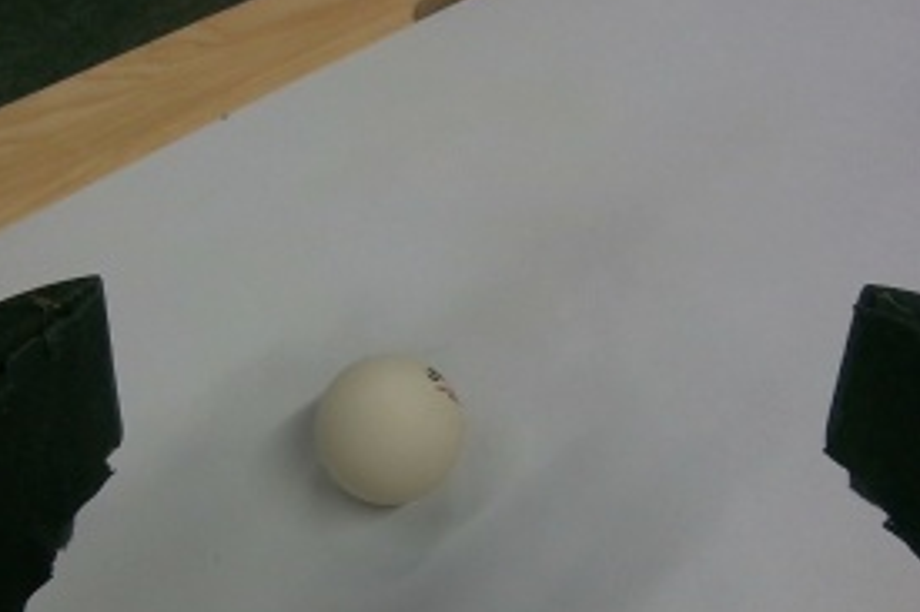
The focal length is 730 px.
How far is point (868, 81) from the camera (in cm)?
32.4
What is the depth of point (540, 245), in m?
0.262
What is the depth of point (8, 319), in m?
0.077
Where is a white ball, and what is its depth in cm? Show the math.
Position in the image: (389, 429)
Edges: (312, 431), (463, 431)
Apparent span = 463 − 312 = 151 px
Actual span ≈ 3.9 cm
Distance = focal length × actual span ÷ apparent span = 730 × 3.9 ÷ 151 = 18.9 cm
